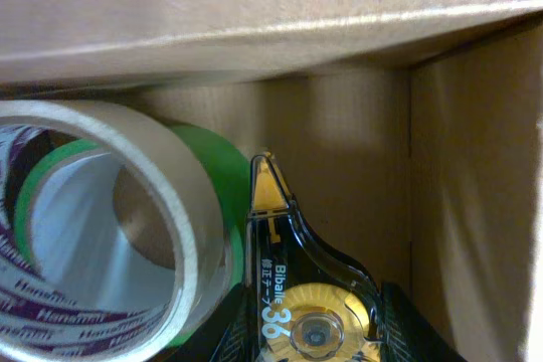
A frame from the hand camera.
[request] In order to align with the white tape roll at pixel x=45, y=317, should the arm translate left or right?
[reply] left
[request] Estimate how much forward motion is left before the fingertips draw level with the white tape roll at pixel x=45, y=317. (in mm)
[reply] 16
